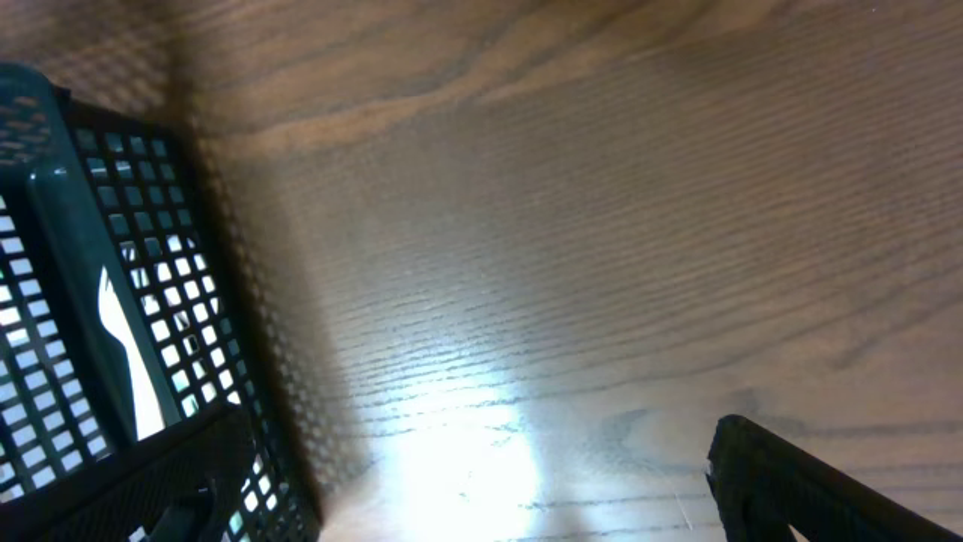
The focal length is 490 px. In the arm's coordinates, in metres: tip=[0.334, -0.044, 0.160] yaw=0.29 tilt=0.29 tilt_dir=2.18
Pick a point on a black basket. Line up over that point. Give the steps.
Black basket: at (109, 249)
Spot straight below the gripper: (508, 283)
Offset right in the picture ≈ -0.158 m
Offset up in the picture ≈ 0.025 m
Picture right, in the arm's axes = (cos(yaw), sin(yaw)) = (cos(0.29), sin(0.29)) = (0.958, 0.286)
Picture up, in the arm's axes = (-sin(yaw), cos(yaw)) = (-0.286, 0.958)
Move = offset right × picture right + offset up × picture up = -0.158 × (0.958, 0.286) + 0.025 × (-0.286, 0.958) = (-0.159, -0.021) m
Target = tip + move = (0.334, -0.044) + (-0.159, -0.021) = (0.175, -0.065) m
Length of the move = √((-0.159)² + (-0.021)²) = 0.160 m
Lined up already (within 0.02 m)? 0.160 ≥ 0.02, so no
